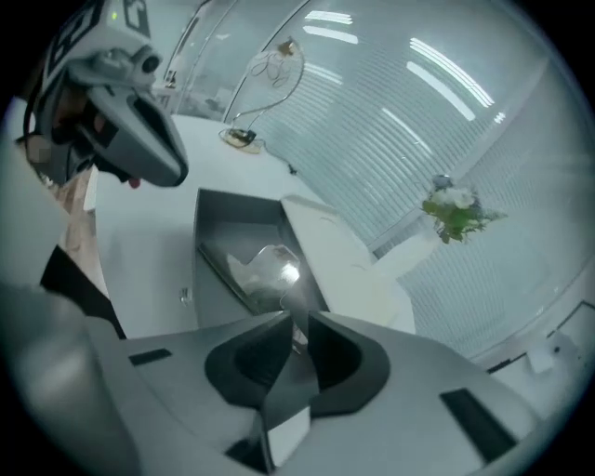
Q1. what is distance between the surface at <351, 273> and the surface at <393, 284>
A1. 38.9 cm

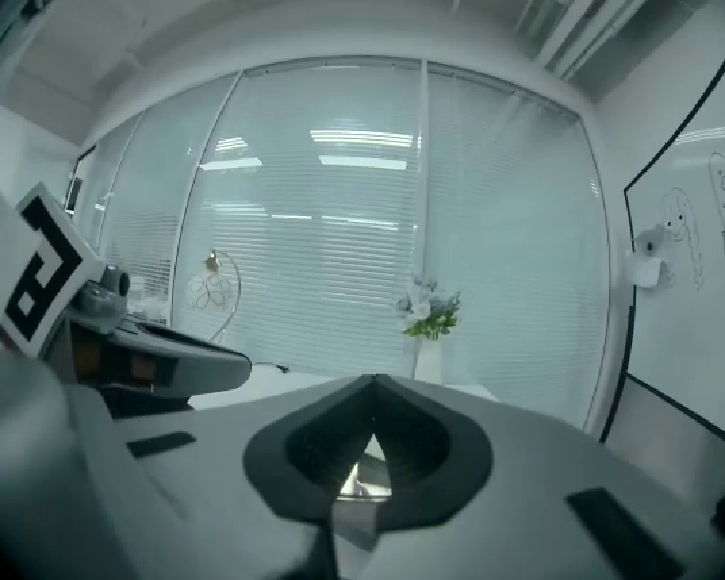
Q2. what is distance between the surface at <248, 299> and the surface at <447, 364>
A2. 80.8 cm

